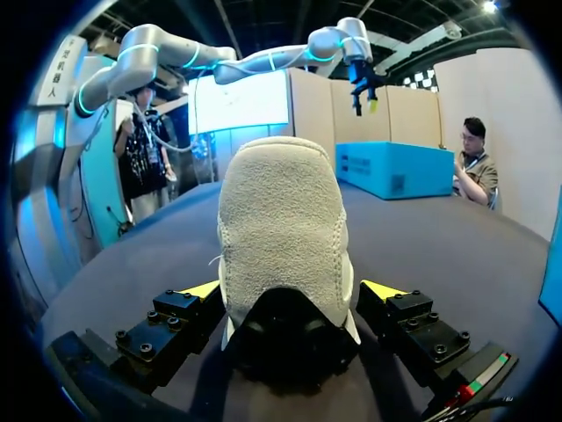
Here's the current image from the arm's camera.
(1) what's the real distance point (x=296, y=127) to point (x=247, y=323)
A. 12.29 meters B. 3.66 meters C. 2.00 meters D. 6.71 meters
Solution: C
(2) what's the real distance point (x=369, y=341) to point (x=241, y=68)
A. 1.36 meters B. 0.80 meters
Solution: B
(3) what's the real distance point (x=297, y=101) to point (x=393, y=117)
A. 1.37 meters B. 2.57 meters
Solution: A
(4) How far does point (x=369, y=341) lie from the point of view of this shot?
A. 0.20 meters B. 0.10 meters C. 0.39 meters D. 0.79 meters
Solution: B
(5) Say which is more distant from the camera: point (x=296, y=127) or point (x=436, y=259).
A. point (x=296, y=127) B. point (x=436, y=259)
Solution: A
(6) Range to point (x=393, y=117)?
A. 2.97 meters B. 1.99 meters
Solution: B
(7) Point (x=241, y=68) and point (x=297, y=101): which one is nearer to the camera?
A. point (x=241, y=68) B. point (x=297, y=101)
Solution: A
